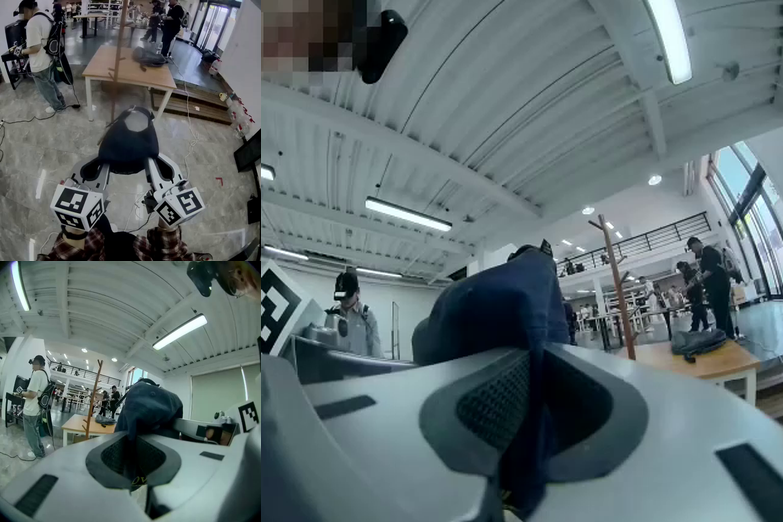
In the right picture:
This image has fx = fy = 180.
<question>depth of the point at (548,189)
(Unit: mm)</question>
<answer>2497</answer>
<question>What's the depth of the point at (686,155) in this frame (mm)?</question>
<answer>1466</answer>
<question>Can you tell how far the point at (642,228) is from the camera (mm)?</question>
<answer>6602</answer>
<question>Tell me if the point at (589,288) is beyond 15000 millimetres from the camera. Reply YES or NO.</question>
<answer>NO.</answer>
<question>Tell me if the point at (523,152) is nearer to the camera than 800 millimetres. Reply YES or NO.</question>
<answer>NO.</answer>
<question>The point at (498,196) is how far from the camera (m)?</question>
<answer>2.357</answer>
